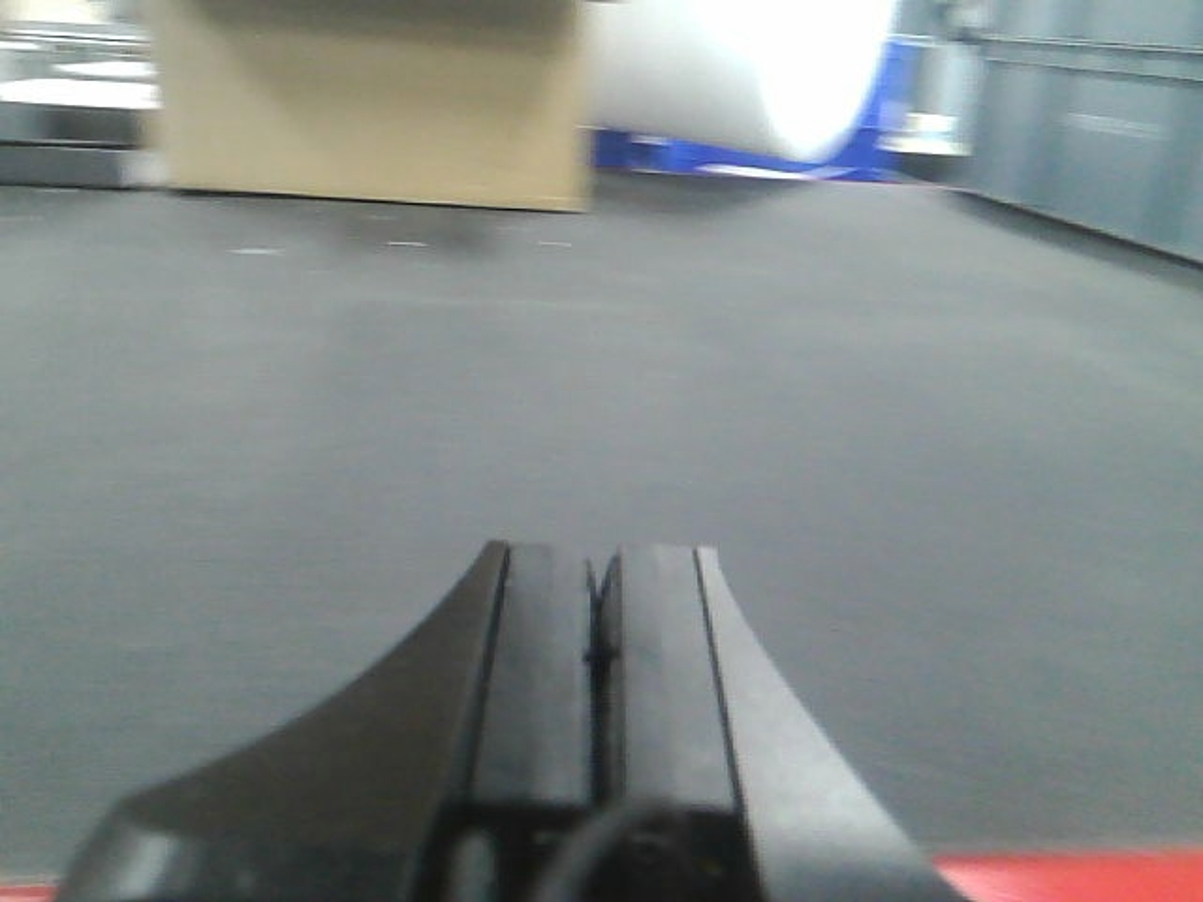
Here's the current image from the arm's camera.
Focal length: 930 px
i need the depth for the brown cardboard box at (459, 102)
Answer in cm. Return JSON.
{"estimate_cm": 97.4}
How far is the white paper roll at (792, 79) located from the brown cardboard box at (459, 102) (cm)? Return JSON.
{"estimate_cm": 43.6}
